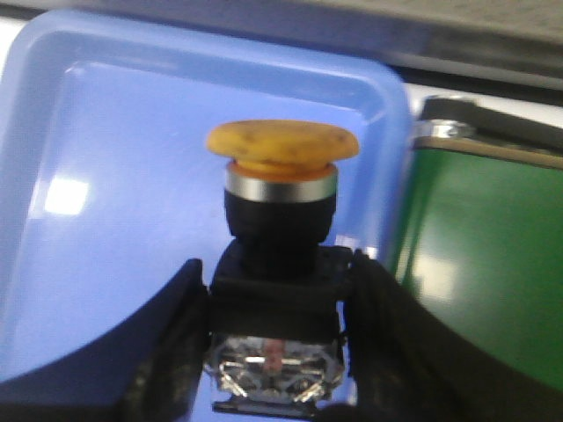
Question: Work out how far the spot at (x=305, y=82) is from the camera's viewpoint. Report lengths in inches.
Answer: 10.8

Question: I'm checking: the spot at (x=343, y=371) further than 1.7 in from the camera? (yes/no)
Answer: yes

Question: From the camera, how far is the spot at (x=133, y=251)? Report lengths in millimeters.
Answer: 291

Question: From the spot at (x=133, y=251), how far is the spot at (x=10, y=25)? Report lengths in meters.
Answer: 0.179

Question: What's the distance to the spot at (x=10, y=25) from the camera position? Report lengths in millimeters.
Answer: 301

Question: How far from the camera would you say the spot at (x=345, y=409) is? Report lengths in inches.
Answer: 2.6

